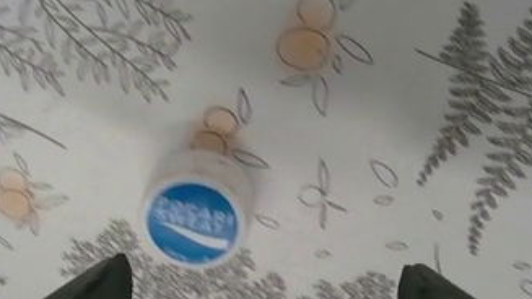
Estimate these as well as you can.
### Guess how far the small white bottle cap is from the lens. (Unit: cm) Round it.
17 cm

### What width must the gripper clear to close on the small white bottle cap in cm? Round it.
3 cm

